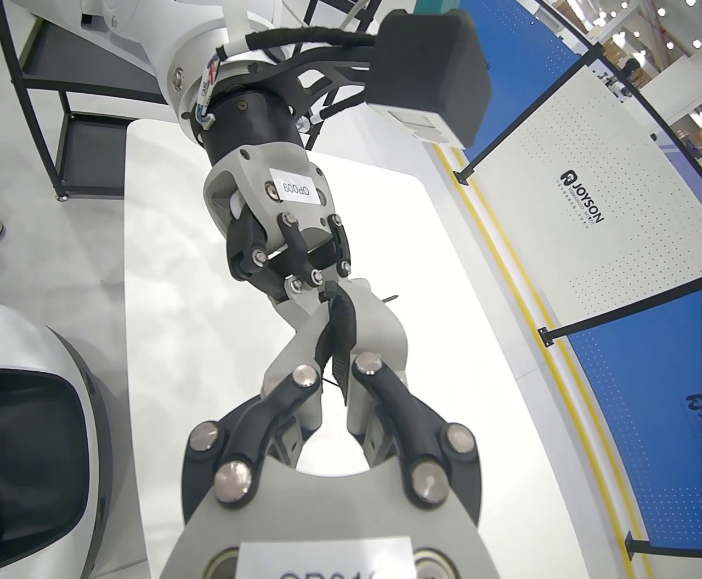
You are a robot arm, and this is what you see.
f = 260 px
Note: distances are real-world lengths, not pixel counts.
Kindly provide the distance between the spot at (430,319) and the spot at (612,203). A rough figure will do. about 1.49m
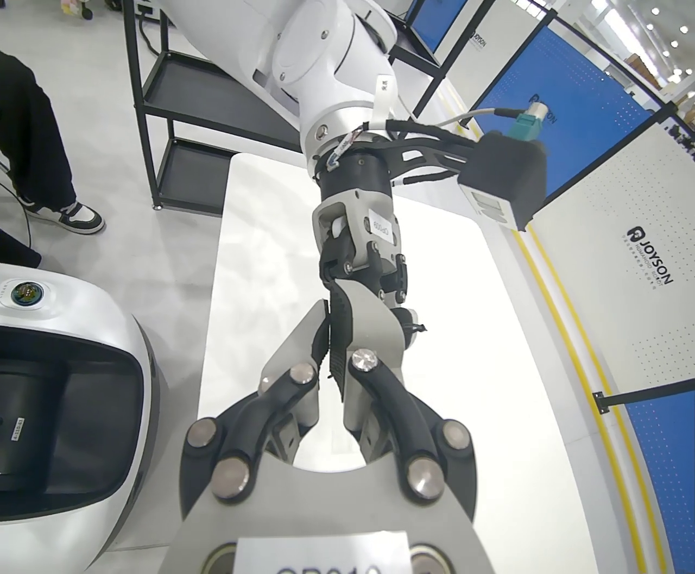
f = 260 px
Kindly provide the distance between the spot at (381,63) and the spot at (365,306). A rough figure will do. about 0.19m
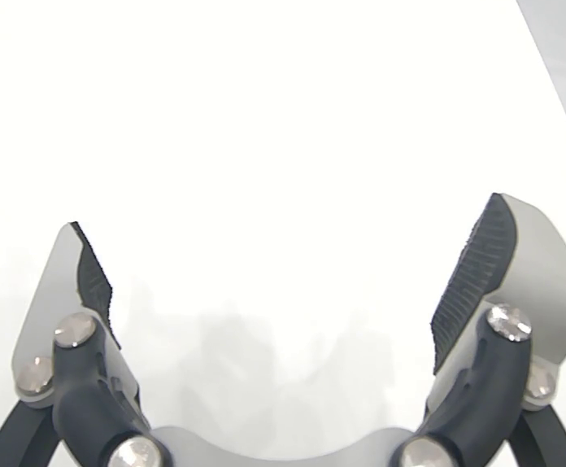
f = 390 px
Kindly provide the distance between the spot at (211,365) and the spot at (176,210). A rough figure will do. about 0.08m
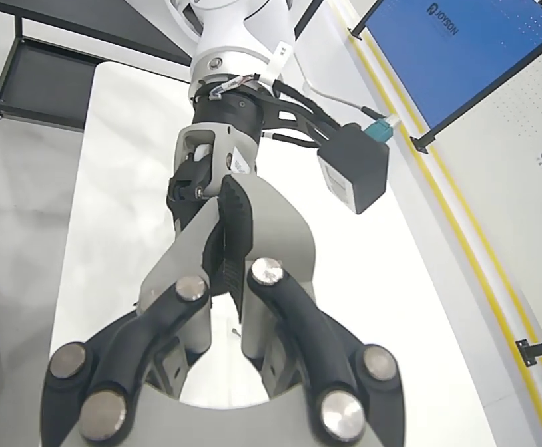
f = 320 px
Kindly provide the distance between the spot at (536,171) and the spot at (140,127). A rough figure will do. about 1.80m
